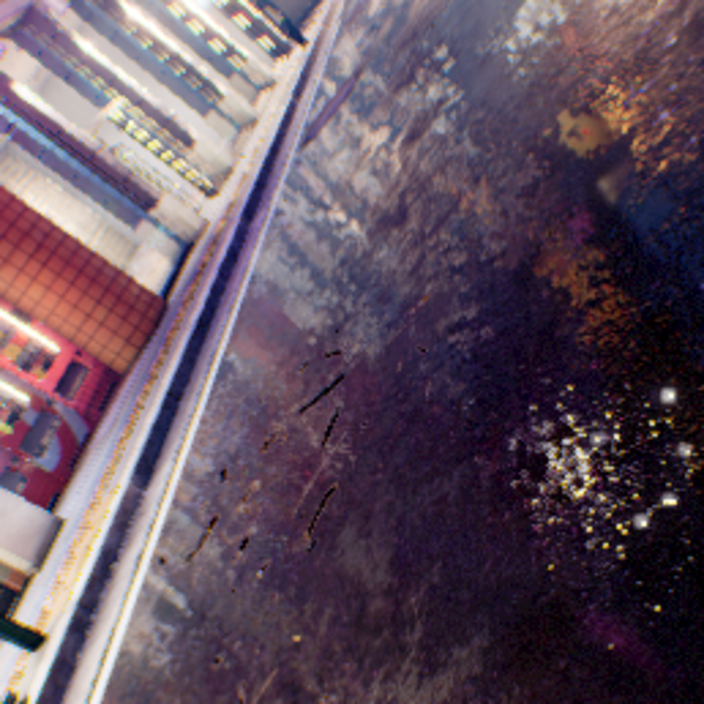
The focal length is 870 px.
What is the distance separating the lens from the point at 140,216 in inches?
590

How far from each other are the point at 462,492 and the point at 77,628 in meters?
4.13

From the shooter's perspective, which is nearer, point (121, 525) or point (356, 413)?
point (356, 413)

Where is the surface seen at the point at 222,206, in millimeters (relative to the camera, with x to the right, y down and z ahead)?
(-2119, -2369, 15366)

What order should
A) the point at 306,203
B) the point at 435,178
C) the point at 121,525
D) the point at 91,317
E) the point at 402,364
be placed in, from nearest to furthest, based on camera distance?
the point at 402,364, the point at 435,178, the point at 121,525, the point at 306,203, the point at 91,317

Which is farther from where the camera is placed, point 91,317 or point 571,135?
point 91,317

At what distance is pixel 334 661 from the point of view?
129 inches

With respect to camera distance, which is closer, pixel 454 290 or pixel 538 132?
pixel 454 290

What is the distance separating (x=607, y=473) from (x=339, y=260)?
4.72 meters

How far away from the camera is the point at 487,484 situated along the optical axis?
10.3 feet

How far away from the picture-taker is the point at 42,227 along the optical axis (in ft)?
39.7

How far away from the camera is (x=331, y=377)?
545cm

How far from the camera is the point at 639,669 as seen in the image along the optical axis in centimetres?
202

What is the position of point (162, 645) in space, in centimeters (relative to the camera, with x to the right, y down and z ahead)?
(-109, 172, 500)

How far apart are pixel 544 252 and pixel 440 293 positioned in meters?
0.89

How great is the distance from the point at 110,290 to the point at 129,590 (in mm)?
6634

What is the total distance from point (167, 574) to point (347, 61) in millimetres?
11080

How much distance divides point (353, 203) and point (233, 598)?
14.4 ft

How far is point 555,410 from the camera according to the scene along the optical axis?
308cm

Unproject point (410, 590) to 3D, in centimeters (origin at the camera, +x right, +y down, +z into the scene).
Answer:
(22, 89, 313)

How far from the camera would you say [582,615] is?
7.57 feet

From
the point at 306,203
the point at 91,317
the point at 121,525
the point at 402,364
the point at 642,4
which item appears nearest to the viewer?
the point at 402,364

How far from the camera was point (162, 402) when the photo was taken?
8.62 metres
